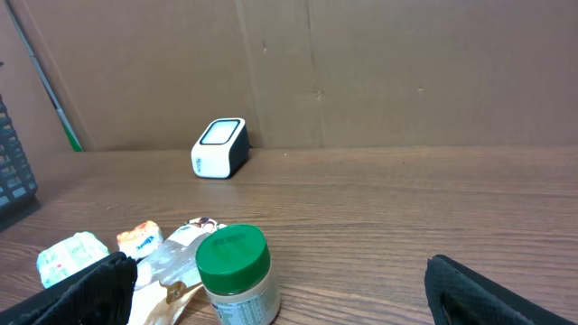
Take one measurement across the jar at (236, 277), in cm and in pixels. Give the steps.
Actual span ~ 5.9 cm
Edge pixels: (205, 286), (271, 269)
Span in the image = sqrt((271 - 205)**2 + (286 - 269)**2) = 68 px
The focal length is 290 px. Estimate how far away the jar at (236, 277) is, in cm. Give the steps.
Depth = focal length * actual span / span in the image = 290 * 5.9 / 68 = 25.2 cm
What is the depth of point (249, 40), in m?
0.604
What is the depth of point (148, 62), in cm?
71.5
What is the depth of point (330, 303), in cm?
29.3
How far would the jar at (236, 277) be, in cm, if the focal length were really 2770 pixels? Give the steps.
Depth = focal length * actual span / span in the image = 2770 * 5.9 / 68 = 240.3 cm
